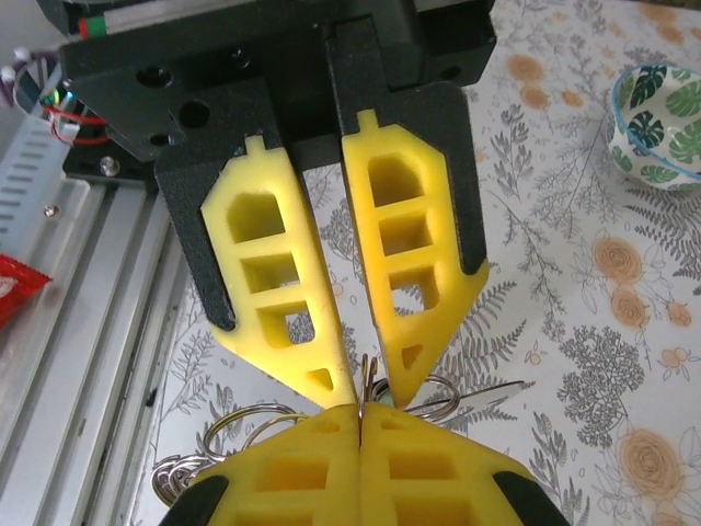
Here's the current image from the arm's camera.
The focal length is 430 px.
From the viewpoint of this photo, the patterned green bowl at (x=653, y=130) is 387 millimetres away.
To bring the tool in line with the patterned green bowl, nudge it right.
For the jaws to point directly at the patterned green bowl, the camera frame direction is up.
